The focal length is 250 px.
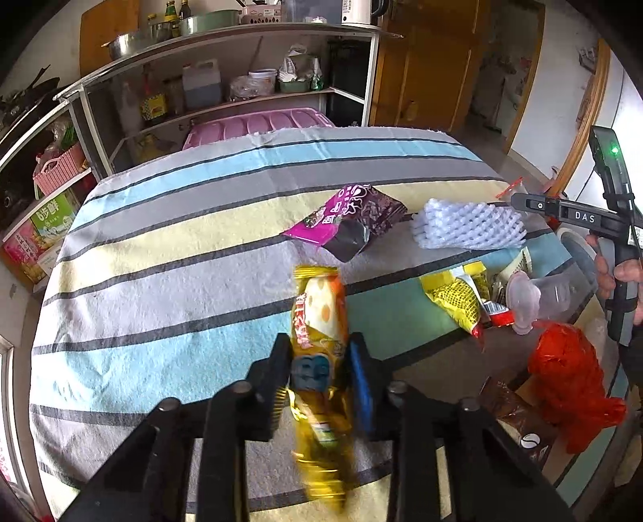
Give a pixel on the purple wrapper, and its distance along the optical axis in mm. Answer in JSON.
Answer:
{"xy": [353, 212], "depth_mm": 124}

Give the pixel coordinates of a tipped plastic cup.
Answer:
[538, 297]

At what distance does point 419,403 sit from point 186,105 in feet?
3.780

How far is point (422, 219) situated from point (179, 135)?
1.116m

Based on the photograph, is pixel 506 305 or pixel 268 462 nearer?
pixel 268 462

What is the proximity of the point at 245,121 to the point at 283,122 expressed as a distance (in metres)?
0.158

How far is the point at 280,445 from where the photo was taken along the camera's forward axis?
0.312ft

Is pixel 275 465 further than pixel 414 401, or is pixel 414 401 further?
pixel 275 465

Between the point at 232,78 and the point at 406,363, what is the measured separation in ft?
3.831

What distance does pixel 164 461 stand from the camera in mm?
41

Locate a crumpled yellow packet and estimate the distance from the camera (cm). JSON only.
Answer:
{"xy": [458, 299], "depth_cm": 12.4}

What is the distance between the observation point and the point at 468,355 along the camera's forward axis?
0.123 meters

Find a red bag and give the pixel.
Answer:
(570,378)

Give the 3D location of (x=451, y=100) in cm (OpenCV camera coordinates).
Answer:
(78.2, -102.7, 101.0)

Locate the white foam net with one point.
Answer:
(470,224)

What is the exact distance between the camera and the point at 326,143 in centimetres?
26.6

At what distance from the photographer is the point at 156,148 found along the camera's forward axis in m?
0.805

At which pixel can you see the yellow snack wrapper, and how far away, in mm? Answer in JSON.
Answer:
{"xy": [321, 322], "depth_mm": 106}

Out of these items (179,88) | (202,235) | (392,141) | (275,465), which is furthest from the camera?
(179,88)

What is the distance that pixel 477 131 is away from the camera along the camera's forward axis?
6.613ft

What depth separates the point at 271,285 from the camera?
0.483ft

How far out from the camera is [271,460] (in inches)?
3.55

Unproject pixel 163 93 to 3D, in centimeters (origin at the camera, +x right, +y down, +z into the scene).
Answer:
(-61.2, -72.7, 63.3)
